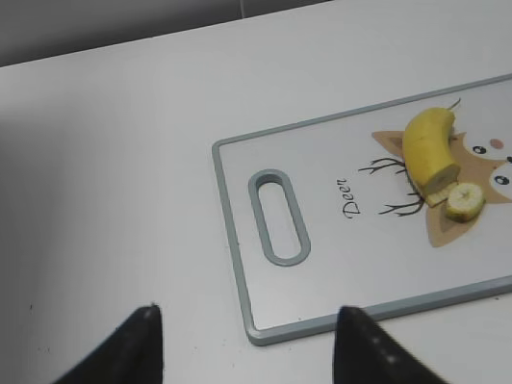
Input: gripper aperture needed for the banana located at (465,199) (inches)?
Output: 1.1 inches.
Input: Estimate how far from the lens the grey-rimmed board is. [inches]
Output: 14.5 inches.
